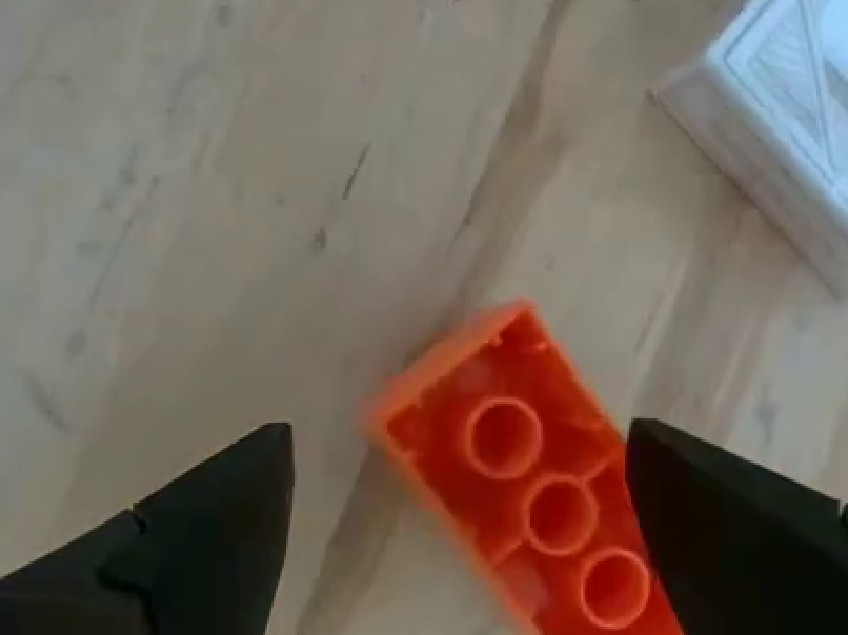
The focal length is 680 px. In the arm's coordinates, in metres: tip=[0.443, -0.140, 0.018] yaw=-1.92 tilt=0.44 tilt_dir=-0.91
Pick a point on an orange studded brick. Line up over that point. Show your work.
Orange studded brick: at (543, 511)
Spot straight below the gripper: (455, 442)
Offset right in the picture ≈ 0.015 m
Offset up in the picture ≈ -0.012 m
Picture right, in the arm's axes = (cos(yaw), sin(yaw)) = (cos(-1.92), sin(-1.92)) = (-0.342, -0.940)
Picture up, in the arm's axes = (-sin(yaw), cos(yaw)) = (0.940, -0.342)
Move = offset right × picture right + offset up × picture up = 0.015 × (-0.342, -0.940) + (-0.012) × (0.940, -0.342) = (-0.016, -0.010) m
Target = tip + move = (0.443, -0.140) + (-0.016, -0.010) = (0.427, -0.150) m
Distance to move = √((-0.016)² + (-0.010)²) = 0.019 m
Lined up before the move (within 0.02 m)? 0.019 < 0.02, so yes
